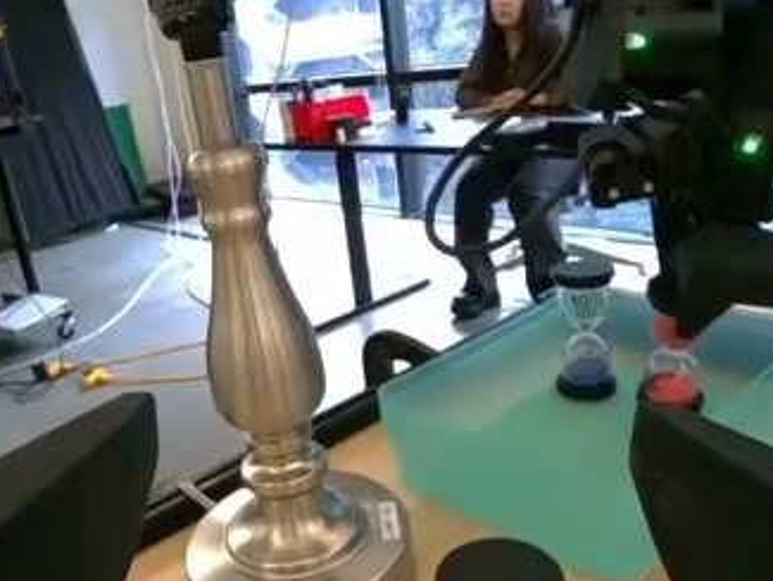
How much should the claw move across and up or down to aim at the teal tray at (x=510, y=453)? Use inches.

3.8 right and 6.9 down

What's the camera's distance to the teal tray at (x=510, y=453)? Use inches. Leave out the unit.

16.9

